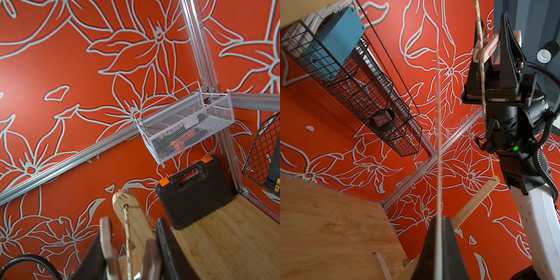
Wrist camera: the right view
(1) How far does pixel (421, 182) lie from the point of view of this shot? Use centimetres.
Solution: 94.8 centimetres
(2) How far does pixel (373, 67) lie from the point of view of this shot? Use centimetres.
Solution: 47.8 centimetres
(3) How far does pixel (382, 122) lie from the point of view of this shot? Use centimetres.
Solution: 50.6 centimetres
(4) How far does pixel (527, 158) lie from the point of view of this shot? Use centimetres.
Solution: 24.3 centimetres
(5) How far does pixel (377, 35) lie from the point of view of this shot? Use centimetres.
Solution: 42.8 centimetres
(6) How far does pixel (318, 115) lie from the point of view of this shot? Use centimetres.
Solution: 50.9 centimetres
